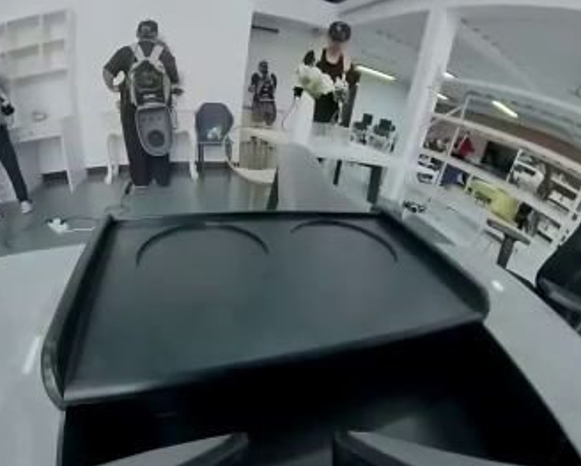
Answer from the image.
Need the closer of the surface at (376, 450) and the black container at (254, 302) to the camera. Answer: surface at (376, 450)
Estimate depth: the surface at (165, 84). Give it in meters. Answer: 2.27
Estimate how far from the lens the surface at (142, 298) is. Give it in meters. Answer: 0.13
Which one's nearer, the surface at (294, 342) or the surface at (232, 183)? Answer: surface at (294, 342)
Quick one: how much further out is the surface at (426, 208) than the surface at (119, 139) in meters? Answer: 1.00
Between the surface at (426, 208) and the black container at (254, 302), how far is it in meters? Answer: 4.14
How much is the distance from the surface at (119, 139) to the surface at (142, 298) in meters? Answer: 3.37
